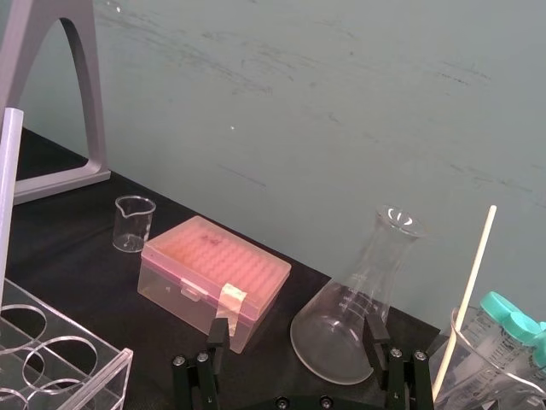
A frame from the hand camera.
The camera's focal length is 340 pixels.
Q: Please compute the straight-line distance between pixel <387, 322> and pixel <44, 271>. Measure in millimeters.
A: Around 353 mm
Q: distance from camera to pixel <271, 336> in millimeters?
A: Around 312 mm
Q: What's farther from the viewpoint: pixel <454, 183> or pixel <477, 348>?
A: Pixel <454, 183>
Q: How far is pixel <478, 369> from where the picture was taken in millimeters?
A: Around 245 mm
